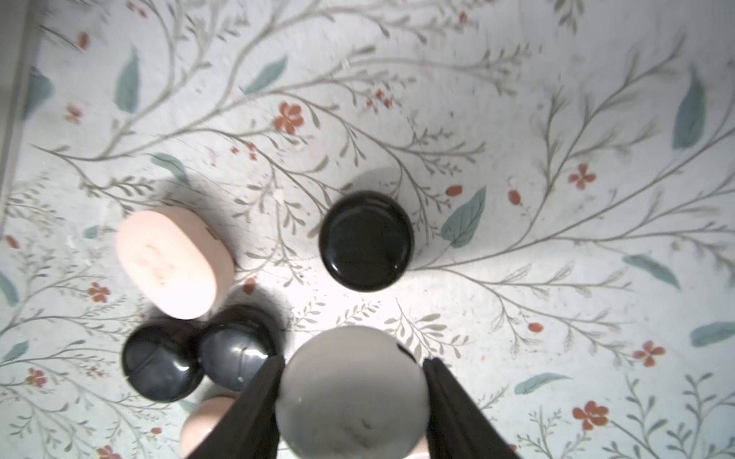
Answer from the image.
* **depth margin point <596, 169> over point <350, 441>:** 61 millimetres
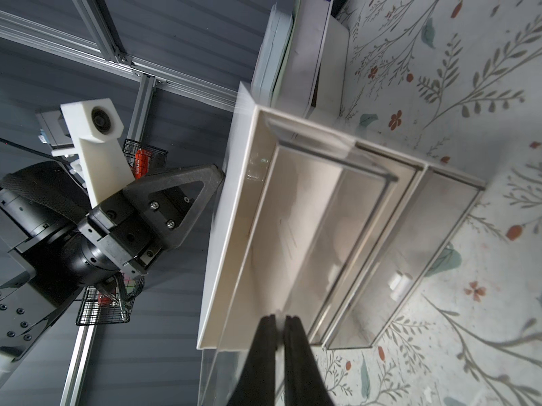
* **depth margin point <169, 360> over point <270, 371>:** 591 millimetres
